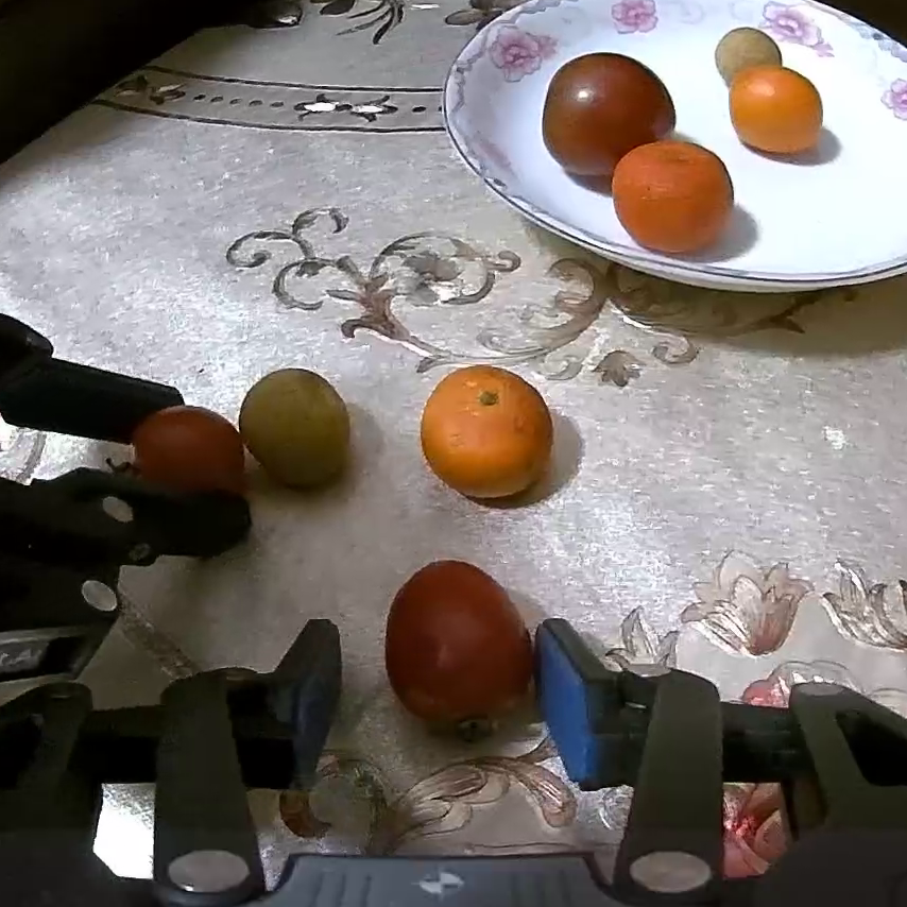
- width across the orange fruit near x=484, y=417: 3.0 centimetres.
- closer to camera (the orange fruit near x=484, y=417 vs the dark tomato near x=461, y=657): The dark tomato.
